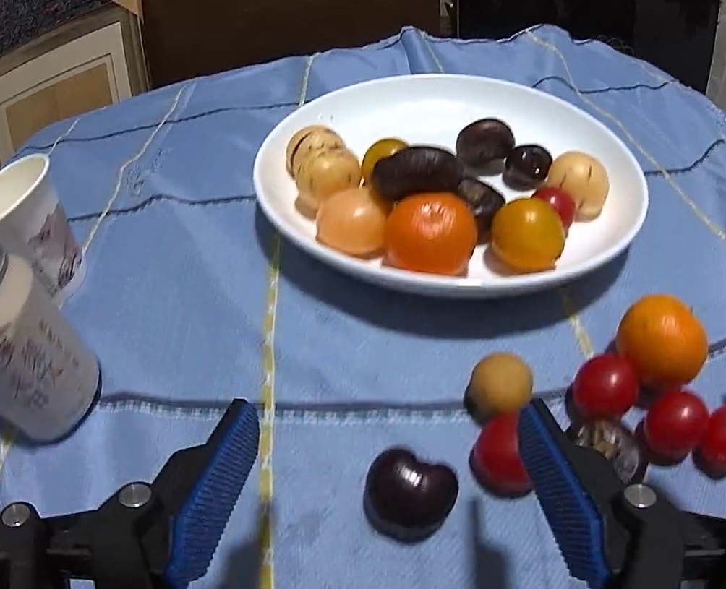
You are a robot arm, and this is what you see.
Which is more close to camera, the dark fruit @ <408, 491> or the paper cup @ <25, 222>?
dark fruit
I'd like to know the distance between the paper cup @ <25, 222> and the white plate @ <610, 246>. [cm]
32.9
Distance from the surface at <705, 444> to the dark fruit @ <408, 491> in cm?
13.7
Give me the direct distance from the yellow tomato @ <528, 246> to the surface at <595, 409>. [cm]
8.6
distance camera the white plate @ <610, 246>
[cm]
21.1
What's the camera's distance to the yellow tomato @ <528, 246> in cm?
20.8
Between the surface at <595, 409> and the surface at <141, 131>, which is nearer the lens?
surface at <595, 409>
